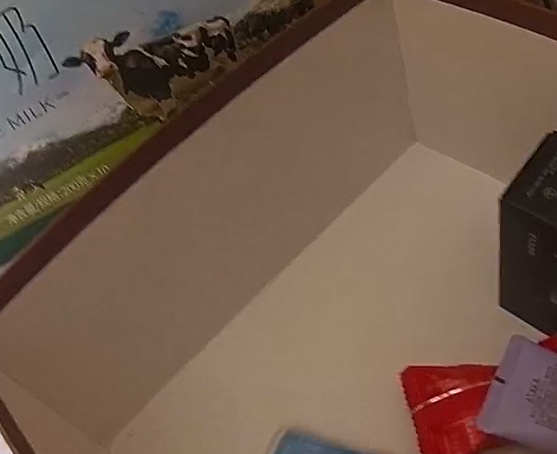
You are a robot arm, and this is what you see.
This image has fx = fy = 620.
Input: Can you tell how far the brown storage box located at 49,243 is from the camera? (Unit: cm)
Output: 21.1 cm.
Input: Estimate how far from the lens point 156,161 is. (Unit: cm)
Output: 22.9 cm.
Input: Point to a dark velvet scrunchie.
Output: No dark velvet scrunchie in view.
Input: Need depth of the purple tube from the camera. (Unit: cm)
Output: 20.8 cm.
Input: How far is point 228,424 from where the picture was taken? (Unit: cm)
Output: 26.7 cm.
